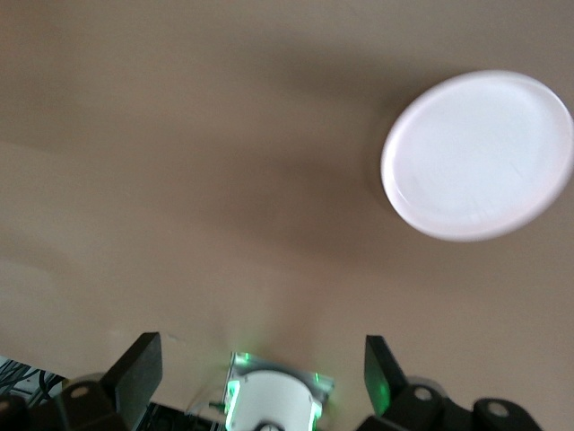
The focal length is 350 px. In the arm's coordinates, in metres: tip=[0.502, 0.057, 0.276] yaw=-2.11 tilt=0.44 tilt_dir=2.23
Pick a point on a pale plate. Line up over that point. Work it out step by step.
Pale plate: at (480, 153)
Where the gripper would land: (317, 147)
Error right in the picture ~ 0.177 m
Error up in the picture ~ 0.004 m
Picture right, in the arm's axes = (cos(yaw), sin(yaw)) = (cos(-2.11), sin(-2.11)) = (-0.513, -0.858)
Picture up, in the arm's axes = (-sin(yaw), cos(yaw)) = (0.858, -0.513)
Move = error right * picture right + error up * picture up = 0.177 * (-0.513, -0.858) + 0.004 * (0.858, -0.513) = (-0.087, -0.154) m
Target = tip + move = (0.502, 0.057) + (-0.087, -0.154) = (0.415, -0.097) m
Length of the move = sqrt((-0.087)**2 + (-0.154)**2) = 0.177 m
Lined up to begin with (within 0.02 m)? 0.177 >= 0.02, so no
